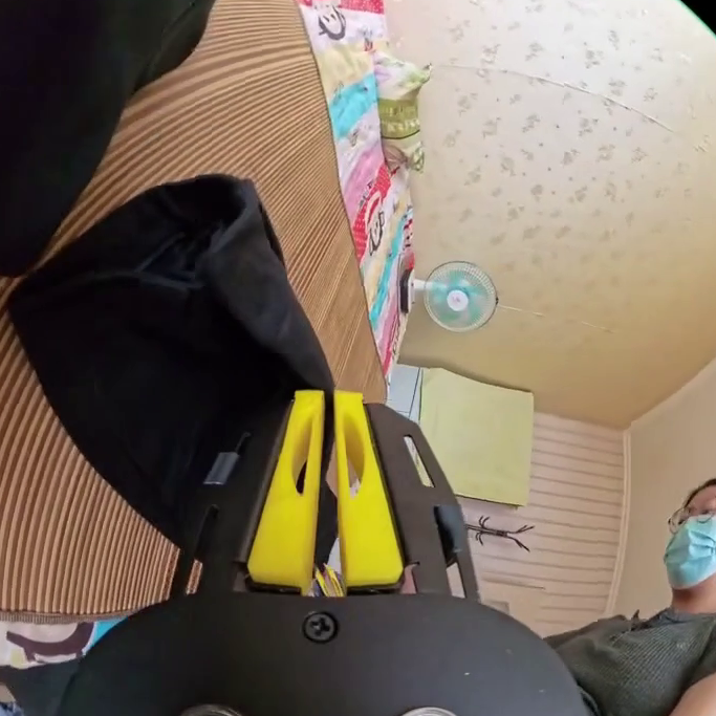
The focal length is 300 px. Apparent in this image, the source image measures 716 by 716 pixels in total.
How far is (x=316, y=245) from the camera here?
52.0 centimetres

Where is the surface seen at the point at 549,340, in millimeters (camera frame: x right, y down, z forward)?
(1150, -134, 1601)

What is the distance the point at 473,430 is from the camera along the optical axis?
1.989m

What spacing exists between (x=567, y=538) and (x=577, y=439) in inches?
32.44

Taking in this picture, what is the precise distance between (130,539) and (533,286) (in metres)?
1.683

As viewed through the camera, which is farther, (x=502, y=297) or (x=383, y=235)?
(x=502, y=297)

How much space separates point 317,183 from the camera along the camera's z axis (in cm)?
48.7

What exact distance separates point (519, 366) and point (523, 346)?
22.9 centimetres

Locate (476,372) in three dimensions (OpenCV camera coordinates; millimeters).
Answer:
(871, 93, 2108)

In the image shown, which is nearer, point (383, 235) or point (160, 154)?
point (160, 154)

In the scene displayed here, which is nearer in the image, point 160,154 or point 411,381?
point 160,154

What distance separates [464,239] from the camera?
1282 mm

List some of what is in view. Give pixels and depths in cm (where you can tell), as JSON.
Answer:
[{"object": "seated person", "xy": [665, 639]}, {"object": "colourful patterned sheet", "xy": [361, 126]}, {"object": "wall fan", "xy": [456, 295], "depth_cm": 125.8}, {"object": "black pants", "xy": [161, 325]}]

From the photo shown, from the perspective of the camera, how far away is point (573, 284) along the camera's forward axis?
123.8 cm

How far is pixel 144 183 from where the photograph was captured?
0.643 ft

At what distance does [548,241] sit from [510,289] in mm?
351

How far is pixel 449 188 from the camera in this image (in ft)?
3.621

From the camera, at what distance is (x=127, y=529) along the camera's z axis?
201mm
